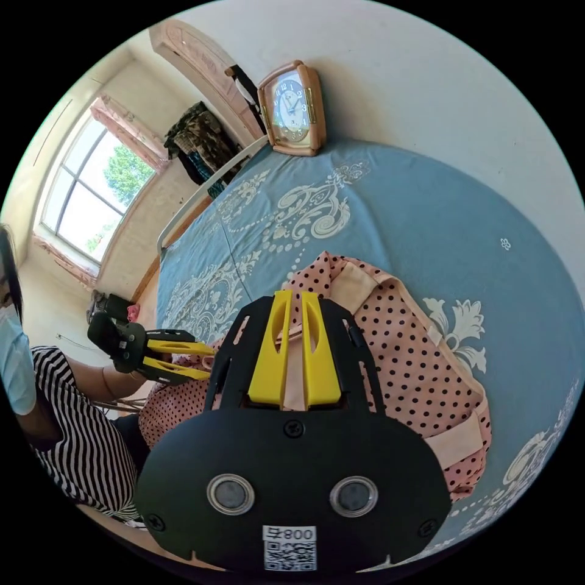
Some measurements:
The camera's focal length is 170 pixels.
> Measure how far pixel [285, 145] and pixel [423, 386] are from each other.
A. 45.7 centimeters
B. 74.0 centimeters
B. 74.0 centimeters
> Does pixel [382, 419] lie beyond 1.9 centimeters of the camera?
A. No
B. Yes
B. Yes
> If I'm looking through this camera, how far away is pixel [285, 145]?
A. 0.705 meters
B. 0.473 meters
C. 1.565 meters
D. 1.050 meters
B. 0.473 meters
